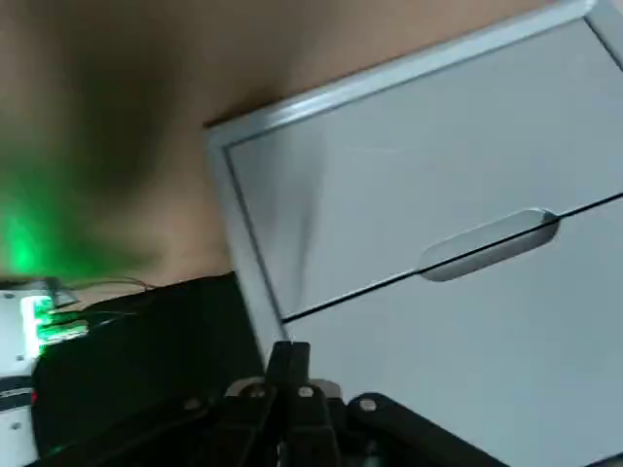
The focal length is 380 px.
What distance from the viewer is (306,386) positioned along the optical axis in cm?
11.2

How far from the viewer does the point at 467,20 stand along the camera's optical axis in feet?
0.923

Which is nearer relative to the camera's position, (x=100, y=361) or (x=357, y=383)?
(x=357, y=383)

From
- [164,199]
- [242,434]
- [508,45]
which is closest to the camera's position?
[242,434]

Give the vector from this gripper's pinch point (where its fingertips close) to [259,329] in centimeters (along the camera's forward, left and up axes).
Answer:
(10.7, 2.9, -1.2)

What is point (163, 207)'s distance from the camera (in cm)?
40.8

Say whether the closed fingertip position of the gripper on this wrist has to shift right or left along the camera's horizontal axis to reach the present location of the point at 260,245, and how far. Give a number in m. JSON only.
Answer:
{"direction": "left", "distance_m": 0.031}

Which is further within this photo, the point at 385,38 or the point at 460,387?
the point at 385,38

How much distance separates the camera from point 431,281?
261 millimetres

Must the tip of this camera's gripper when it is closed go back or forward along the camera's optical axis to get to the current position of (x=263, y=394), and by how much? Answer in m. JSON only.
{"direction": "back", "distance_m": 0.047}

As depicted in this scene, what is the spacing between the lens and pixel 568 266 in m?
0.253

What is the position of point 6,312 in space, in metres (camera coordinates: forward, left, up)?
(0.461, 0.378, -0.091)

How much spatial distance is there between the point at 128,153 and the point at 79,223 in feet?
0.432

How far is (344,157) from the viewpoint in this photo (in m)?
0.290

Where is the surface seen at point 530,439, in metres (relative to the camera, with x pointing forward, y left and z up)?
(0.231, -0.134, -0.124)

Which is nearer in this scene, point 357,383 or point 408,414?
point 408,414

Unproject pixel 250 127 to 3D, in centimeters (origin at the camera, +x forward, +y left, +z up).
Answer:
(30.1, 5.0, 8.8)

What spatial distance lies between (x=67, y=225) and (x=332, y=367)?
0.302 metres

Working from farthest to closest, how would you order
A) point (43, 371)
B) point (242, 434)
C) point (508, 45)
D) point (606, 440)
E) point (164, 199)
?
1. point (43, 371)
2. point (164, 199)
3. point (508, 45)
4. point (606, 440)
5. point (242, 434)

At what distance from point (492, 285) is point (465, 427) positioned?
9.3 centimetres

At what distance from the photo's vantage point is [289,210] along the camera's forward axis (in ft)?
0.935

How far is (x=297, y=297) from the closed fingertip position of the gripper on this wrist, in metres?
0.113

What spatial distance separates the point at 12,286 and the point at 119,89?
1.250 ft

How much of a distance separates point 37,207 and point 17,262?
5.22 inches

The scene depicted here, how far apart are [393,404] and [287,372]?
0.037m

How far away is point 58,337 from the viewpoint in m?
0.535

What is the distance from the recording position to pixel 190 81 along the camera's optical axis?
0.249 meters
